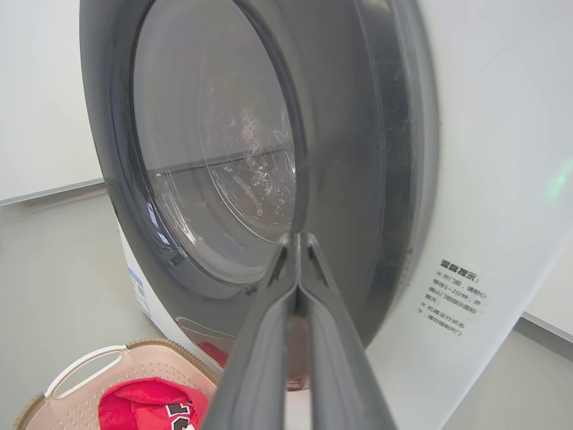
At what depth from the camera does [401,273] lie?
18.7cm

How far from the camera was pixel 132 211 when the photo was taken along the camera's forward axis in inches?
17.03

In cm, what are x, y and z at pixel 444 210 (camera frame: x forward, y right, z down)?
(18.0, 9.6, -0.3)

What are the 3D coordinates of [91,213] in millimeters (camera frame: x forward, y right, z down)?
(1176, -800, -6)

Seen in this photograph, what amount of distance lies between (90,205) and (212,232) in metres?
1.14

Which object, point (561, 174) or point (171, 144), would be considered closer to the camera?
point (561, 174)

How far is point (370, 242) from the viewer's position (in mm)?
182

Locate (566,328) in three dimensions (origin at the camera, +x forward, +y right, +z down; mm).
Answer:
(686, 700, 281)

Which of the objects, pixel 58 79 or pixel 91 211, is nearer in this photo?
pixel 58 79

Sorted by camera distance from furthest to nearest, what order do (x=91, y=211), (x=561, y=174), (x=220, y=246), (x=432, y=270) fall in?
(x=91, y=211) > (x=220, y=246) > (x=432, y=270) > (x=561, y=174)

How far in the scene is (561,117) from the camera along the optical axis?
5.51 inches

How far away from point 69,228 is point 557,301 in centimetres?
151.9

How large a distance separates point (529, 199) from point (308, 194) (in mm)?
124

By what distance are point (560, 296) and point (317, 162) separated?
82.0 cm

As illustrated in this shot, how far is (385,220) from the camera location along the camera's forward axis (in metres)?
0.17

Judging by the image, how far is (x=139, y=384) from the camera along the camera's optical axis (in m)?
0.37

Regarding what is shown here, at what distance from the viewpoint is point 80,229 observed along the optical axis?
41.60 inches

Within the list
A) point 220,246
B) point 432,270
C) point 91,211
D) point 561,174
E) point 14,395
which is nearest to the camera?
point 561,174

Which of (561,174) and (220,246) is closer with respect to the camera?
(561,174)

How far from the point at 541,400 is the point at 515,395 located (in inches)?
2.12

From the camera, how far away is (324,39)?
0.17 metres

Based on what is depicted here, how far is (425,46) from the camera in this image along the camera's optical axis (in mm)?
160

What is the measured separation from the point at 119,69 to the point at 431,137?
0.37 meters
